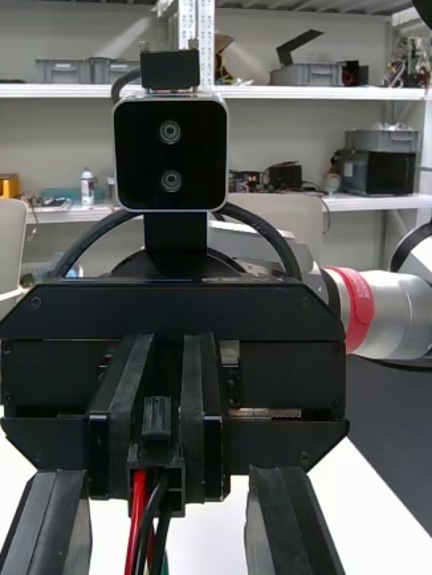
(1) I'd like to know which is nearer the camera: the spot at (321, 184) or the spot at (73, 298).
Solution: The nearer one is the spot at (73, 298).
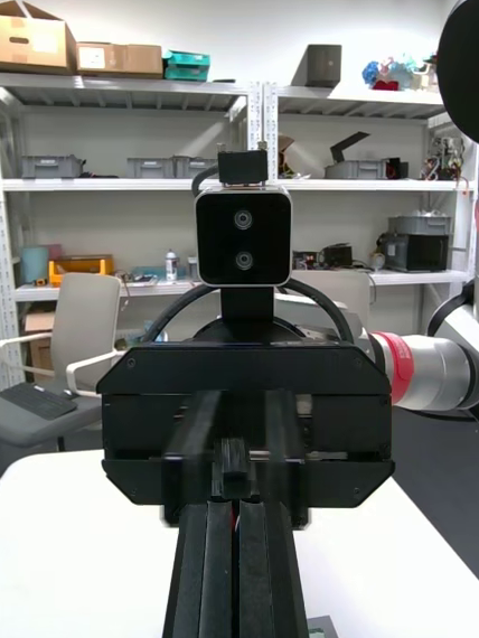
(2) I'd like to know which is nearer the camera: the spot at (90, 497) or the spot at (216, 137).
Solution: The nearer one is the spot at (90, 497).
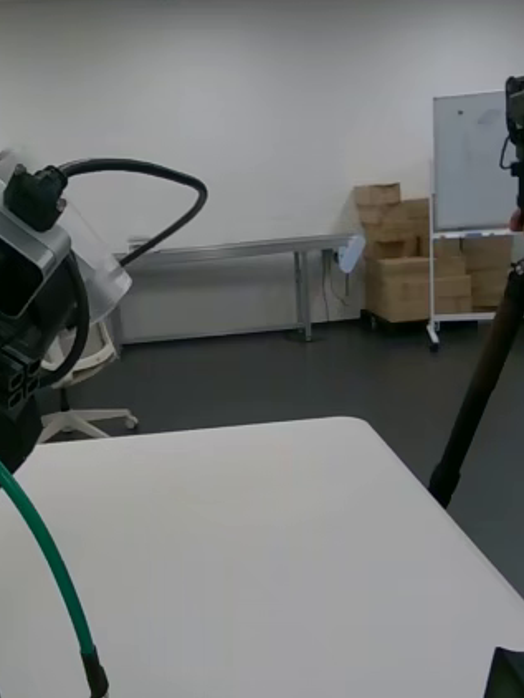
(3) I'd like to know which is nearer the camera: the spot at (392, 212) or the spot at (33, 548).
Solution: The nearer one is the spot at (33, 548).
